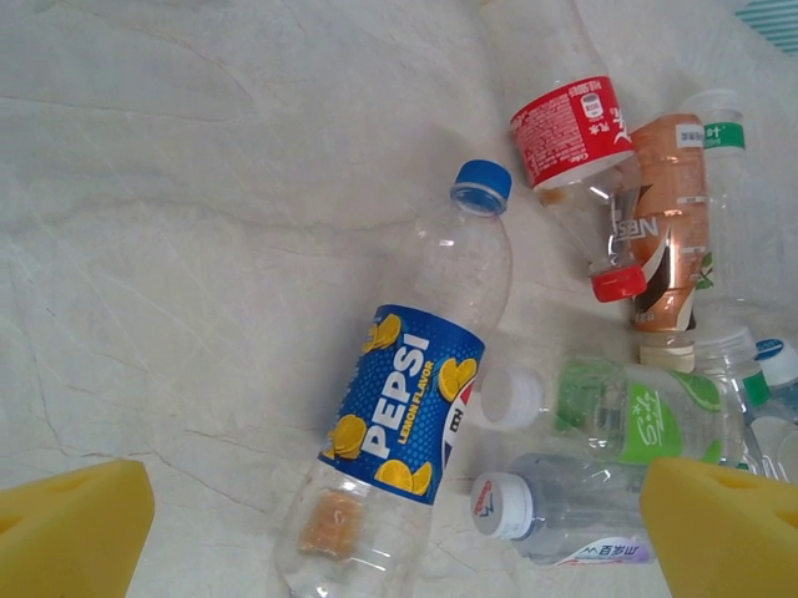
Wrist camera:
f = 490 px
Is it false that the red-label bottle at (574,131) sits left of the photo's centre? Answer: Yes
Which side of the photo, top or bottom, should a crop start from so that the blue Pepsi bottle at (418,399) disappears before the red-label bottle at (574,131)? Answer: Bottom
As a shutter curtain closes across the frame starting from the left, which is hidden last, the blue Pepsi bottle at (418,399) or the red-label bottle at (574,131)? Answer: The red-label bottle
